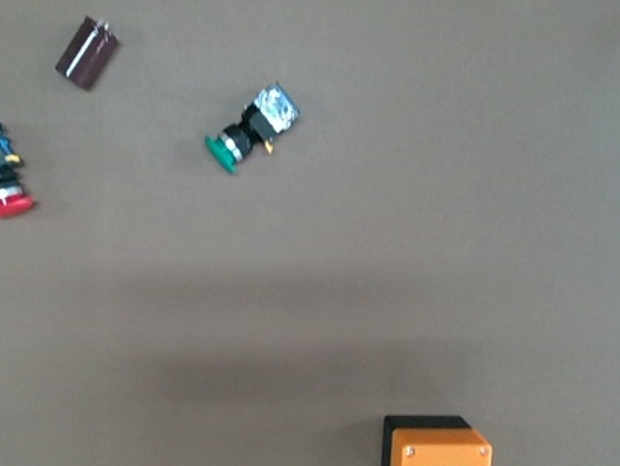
1. Would you mind estimating how wide the dark maroon block at (91, 49) is? I need it in meters. No need to be exact.
0.03
2. From this vantage point, how far off is the dark maroon block at (91, 49)? I need it in meters. No need to be exact.
0.48
3. Let me know the length of the dark maroon block at (91, 49). I need it in meters. No need to be exact.
0.06
4. Depth to the orange box at (438, 459), please. I need it in meters. No need to be exact.
0.50
